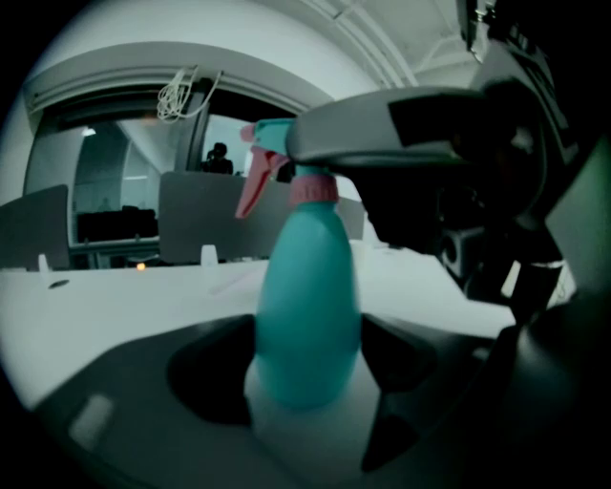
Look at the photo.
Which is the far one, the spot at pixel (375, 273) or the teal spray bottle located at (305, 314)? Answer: The spot at pixel (375, 273).
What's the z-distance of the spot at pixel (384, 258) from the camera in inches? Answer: Around 22.3 in.
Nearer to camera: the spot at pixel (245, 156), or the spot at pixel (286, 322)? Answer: The spot at pixel (286, 322).
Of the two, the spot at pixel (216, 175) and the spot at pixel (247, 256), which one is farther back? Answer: The spot at pixel (247, 256).
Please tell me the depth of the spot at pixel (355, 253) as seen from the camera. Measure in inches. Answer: Around 14.6 in.
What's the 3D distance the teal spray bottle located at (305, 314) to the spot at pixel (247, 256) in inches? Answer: Around 15.2 in.
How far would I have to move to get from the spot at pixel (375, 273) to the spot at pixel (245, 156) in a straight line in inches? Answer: Around 175.3 in.
